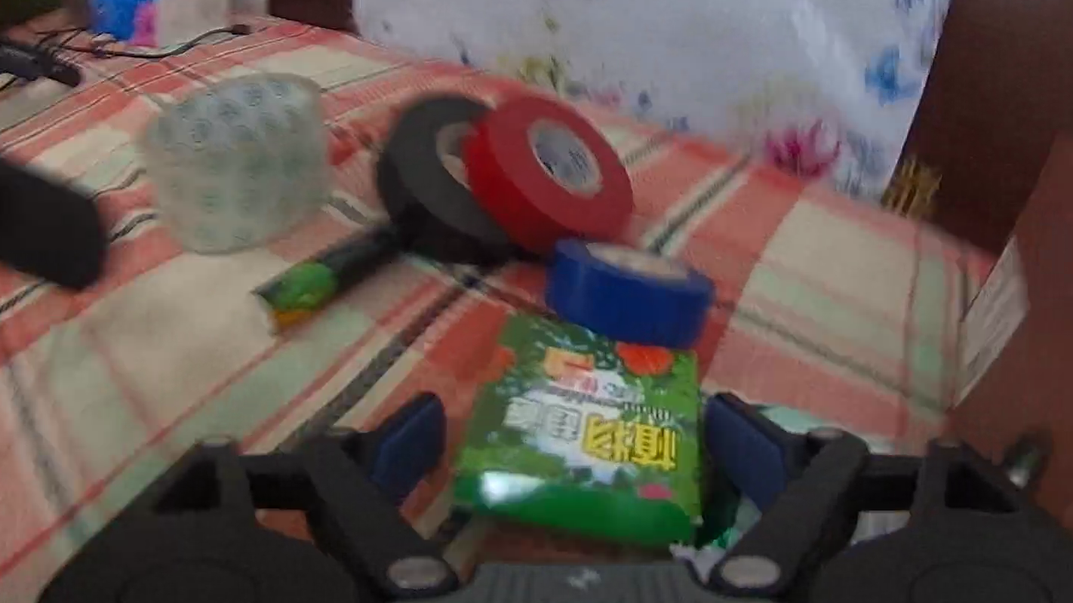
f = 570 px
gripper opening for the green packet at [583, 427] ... 0.057m.
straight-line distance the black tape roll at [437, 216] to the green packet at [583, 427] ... 0.093m.
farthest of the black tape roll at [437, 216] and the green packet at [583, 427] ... The black tape roll.
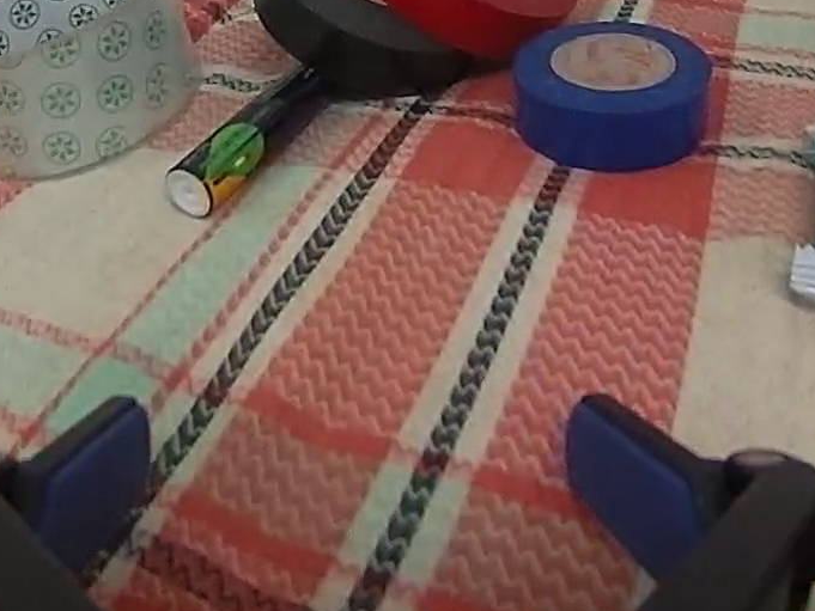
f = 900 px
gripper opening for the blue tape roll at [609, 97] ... 0.050m.
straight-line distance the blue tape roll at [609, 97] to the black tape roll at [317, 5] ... 0.090m.
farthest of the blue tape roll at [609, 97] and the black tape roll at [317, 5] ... The black tape roll.
